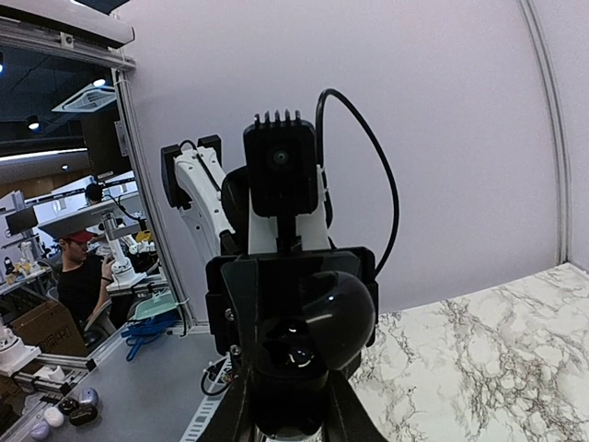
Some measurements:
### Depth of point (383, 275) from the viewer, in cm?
Roughly 71.1 cm.

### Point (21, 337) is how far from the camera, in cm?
Roughly 168.8 cm.

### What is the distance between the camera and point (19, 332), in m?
Roughly 1.686 m.

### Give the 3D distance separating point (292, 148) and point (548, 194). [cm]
Roughly 78.2 cm.

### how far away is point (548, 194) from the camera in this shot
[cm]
Roughly 60.1 cm.

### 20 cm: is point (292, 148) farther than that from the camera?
No.

